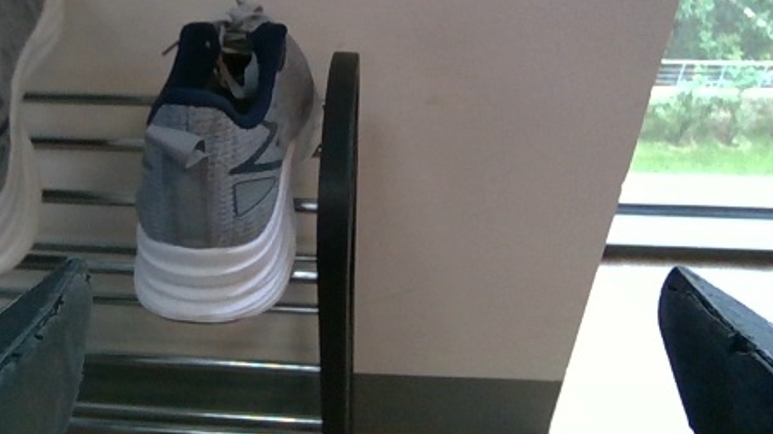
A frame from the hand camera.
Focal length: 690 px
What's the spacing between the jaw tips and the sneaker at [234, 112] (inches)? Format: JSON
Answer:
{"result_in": 8.8}
